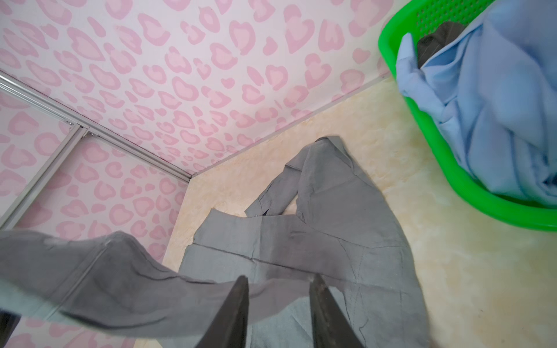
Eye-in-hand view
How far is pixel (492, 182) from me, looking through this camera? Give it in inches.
6.8 in

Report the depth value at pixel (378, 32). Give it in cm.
38.8 cm

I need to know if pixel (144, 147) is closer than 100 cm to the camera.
yes

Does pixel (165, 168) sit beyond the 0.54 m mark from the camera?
yes

